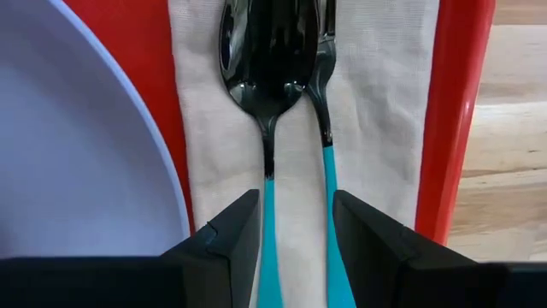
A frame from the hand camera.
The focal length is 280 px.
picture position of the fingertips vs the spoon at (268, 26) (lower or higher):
lower
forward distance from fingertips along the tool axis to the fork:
3.5cm
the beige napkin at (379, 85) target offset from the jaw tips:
right 4.2cm, then up 4.1cm, then forward 4.5cm
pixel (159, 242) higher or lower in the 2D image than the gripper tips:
lower
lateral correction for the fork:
right
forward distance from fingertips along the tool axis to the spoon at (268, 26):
3.0cm
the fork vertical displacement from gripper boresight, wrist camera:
down 6.8cm
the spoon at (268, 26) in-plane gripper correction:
left 1.3cm, then up 6.7cm
